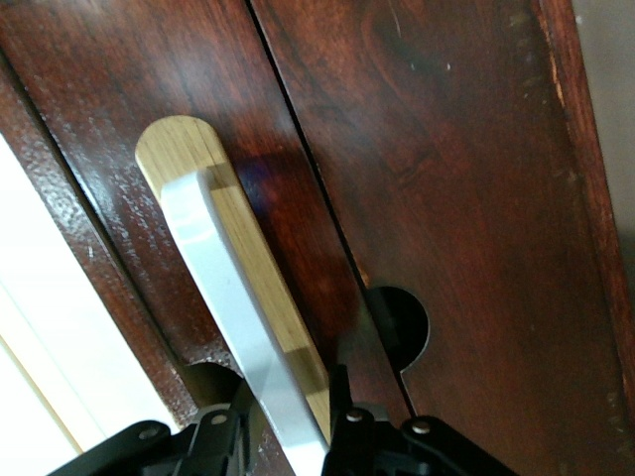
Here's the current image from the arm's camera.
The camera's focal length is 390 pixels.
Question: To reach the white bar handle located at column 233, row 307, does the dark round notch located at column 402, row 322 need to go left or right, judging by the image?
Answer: Left.

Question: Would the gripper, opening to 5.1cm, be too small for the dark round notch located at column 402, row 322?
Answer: No.

